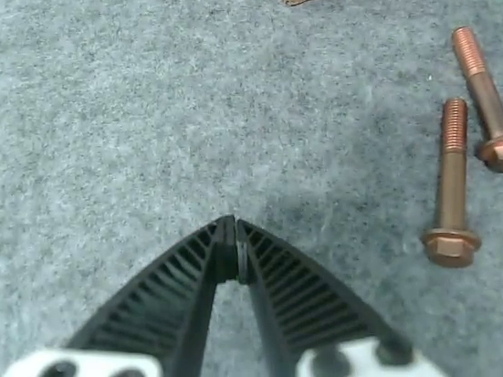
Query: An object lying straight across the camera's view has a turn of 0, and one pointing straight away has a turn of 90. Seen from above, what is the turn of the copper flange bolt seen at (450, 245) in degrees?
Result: 80
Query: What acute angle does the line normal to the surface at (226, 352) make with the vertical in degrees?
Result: 0
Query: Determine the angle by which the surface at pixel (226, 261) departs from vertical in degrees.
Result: 40
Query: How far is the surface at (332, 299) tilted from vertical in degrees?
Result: 45
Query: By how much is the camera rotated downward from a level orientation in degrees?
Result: 68
